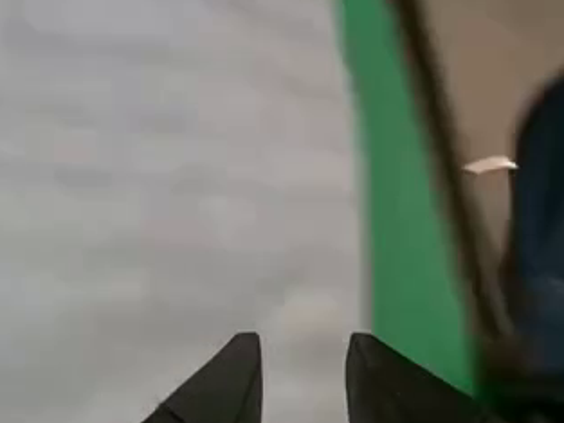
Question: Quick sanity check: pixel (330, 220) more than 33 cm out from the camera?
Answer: No

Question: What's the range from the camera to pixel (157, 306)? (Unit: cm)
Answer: 20.1 cm

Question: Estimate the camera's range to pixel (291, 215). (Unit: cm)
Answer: 23.1 cm

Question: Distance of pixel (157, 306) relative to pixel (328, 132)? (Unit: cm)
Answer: 10.1 cm

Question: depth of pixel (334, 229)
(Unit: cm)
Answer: 23.7 cm

